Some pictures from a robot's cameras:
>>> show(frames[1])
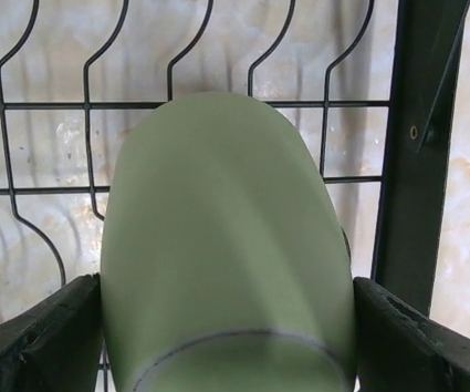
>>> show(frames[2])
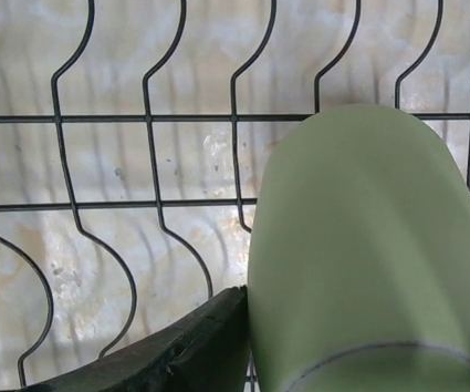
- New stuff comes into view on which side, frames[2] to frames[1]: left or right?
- Right
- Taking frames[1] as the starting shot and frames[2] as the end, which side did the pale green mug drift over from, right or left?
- Left
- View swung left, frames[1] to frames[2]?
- Yes
